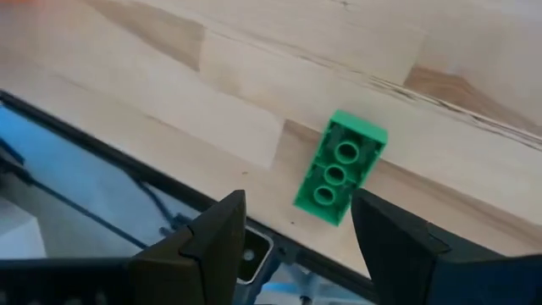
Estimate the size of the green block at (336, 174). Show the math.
Physical span ≈ 6.4 cm
Opposite edges: (316, 215), (363, 120)
Span in the image = √((363 − 316)² + (215 − 120)²) = 106 px
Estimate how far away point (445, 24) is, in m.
0.130
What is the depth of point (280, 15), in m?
0.157
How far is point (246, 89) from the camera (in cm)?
18.2
